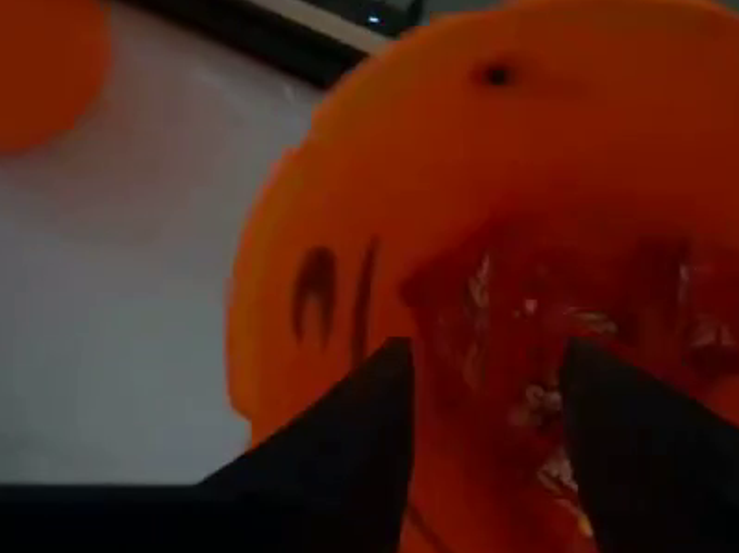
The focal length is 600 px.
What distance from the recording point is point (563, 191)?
8.78 inches

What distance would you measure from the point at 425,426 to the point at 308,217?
0.125m

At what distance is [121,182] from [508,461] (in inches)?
8.97

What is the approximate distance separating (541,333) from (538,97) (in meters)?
0.112

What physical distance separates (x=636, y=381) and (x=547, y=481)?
0.174 m

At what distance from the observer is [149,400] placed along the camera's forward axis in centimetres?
28.2

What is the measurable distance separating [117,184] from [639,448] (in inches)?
11.64

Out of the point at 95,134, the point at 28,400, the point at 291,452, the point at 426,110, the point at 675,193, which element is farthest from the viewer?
the point at 95,134

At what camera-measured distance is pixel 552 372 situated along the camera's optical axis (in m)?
0.252

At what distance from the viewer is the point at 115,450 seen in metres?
0.279

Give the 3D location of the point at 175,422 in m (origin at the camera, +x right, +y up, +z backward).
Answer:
(-0.084, -0.064, -0.277)

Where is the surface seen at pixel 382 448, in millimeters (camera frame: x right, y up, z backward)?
(2, -20, -72)

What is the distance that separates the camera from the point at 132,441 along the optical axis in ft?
0.914

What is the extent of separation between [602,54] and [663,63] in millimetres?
17

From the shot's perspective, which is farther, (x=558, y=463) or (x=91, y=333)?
(x=91, y=333)

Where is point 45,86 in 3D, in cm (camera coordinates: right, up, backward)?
(-14.9, 8.9, -29.3)

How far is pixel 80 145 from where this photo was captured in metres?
0.321

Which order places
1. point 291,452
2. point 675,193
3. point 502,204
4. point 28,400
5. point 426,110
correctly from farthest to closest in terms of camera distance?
1. point 28,400
2. point 502,204
3. point 675,193
4. point 426,110
5. point 291,452

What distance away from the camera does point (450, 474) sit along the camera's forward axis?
0.792 ft

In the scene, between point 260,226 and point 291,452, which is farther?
point 260,226

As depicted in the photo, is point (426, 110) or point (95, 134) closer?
point (426, 110)

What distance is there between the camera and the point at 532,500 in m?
0.238

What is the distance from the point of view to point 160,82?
1.060 ft
